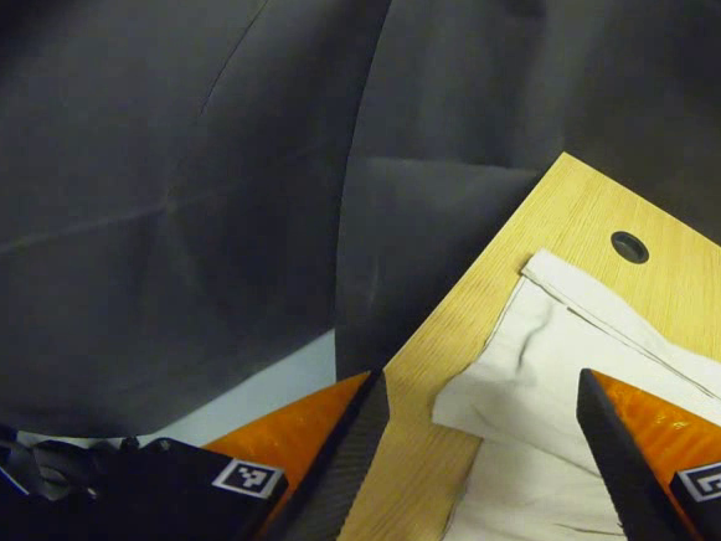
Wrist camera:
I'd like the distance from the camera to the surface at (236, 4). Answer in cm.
27.9 cm.
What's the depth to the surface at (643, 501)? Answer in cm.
About 5.9 cm from the camera.
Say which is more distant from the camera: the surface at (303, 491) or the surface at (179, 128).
The surface at (179, 128) is deeper.
